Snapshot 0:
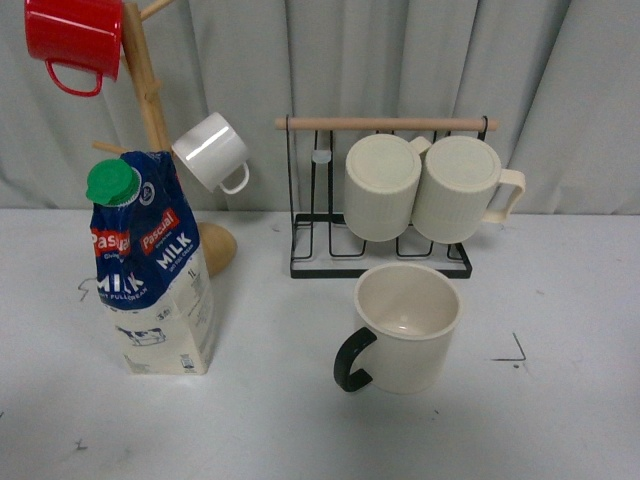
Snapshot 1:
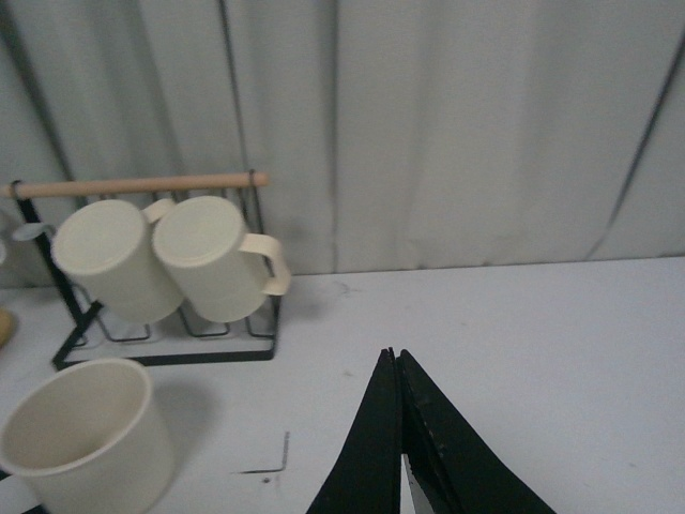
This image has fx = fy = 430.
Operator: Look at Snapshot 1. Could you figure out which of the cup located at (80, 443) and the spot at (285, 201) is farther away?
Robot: the spot at (285, 201)
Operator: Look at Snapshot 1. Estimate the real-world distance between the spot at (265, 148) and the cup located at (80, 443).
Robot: 0.310m
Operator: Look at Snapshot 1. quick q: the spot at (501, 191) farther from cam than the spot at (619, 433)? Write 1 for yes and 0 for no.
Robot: 1
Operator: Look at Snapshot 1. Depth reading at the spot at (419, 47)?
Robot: 0.387m
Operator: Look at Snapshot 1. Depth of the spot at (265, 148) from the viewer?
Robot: 0.441m
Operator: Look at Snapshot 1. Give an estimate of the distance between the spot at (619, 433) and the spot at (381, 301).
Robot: 0.266m
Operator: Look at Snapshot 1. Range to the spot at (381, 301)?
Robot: 0.520m
